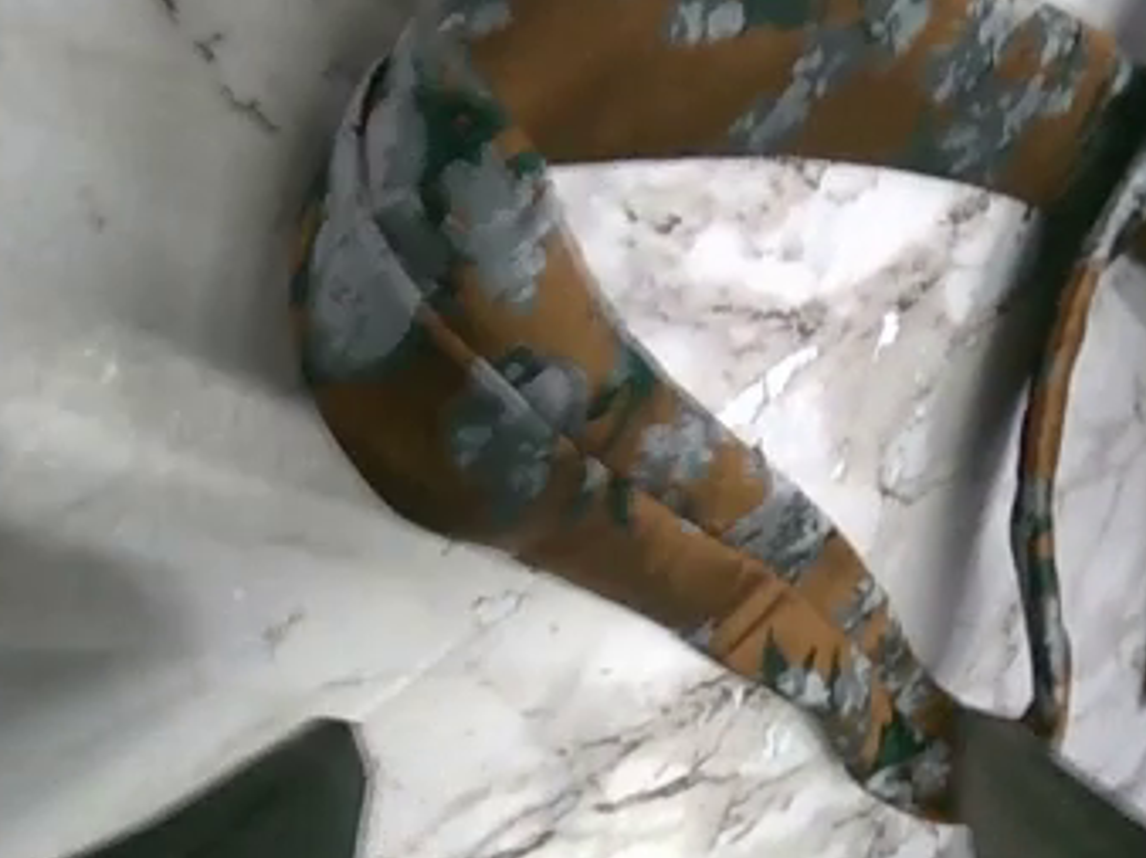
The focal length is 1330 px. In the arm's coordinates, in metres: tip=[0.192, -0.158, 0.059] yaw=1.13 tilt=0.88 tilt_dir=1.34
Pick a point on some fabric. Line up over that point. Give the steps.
Fabric: pixel (578, 35)
Where the gripper would land: (385, 563)
Error right in the image ≈ 0.028 m
Error up in the image ≈ 0.063 m
Image right, in the arm's axes = (cos(yaw), sin(yaw)) = (cos(1.13), sin(1.13)) = (0.427, 0.904)
Image up, in the arm's axes = (-sin(yaw), cos(yaw)) = (-0.904, 0.427)
Move = error right × image right + error up × image up = 0.028 × (0.427, 0.904) + 0.063 × (-0.904, 0.427) = (-0.045, 0.052) m
Target = tip + move = (0.192, -0.158) + (-0.045, 0.052) = (0.147, -0.106) m
Distance to move = √((-0.045)² + 0.052²) = 0.069 m
Lined up to begin with (within 0.02 m)? 0.069 ≥ 0.02, so no
